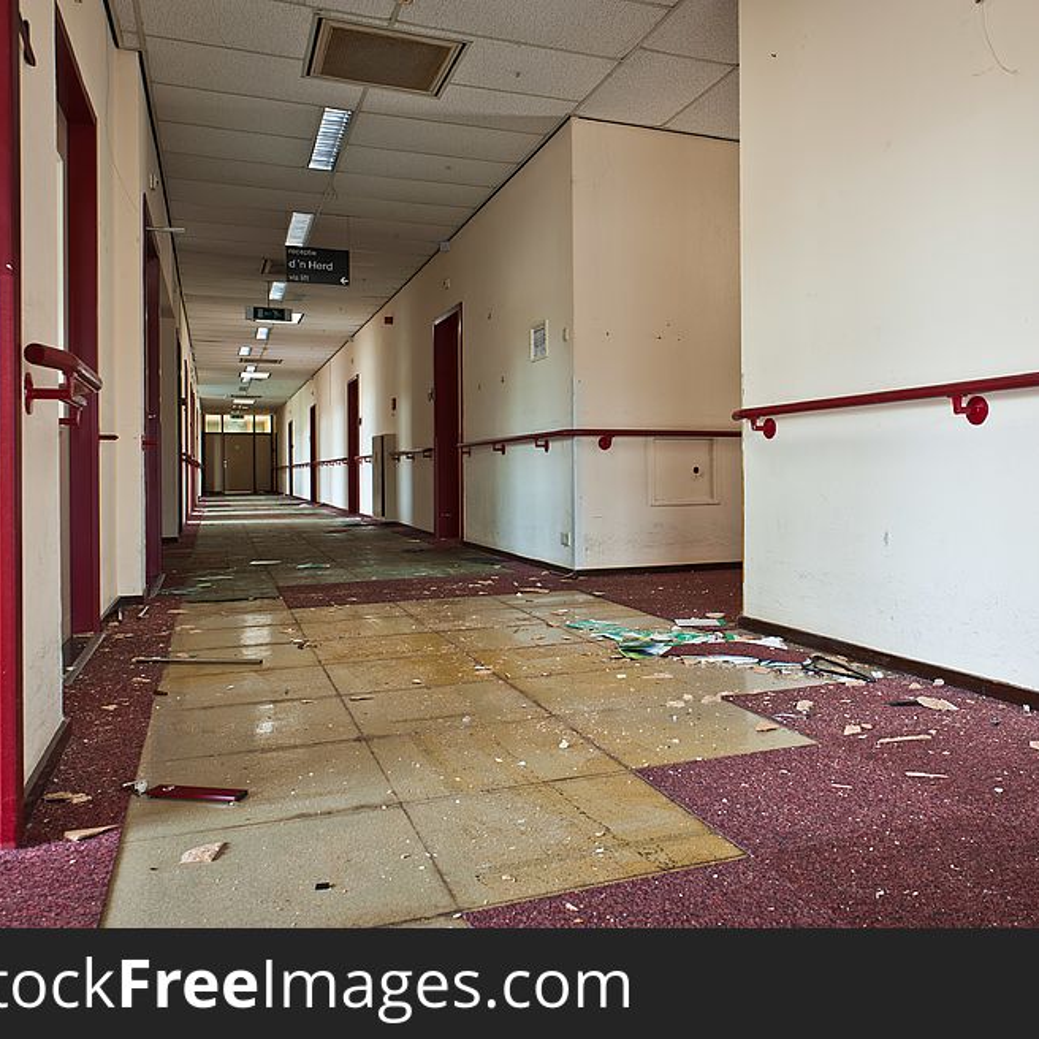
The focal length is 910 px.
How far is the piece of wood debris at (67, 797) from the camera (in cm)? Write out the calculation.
Edges: (43, 796), (91, 799)
Physical span ≈ 10.7 cm
Span in the image = √((91 - 43)² + (799 - 796)²) = 48 px
Depth = focal length × physical span / span in the image = 910 × 10.7 / 48 = 202.9 cm
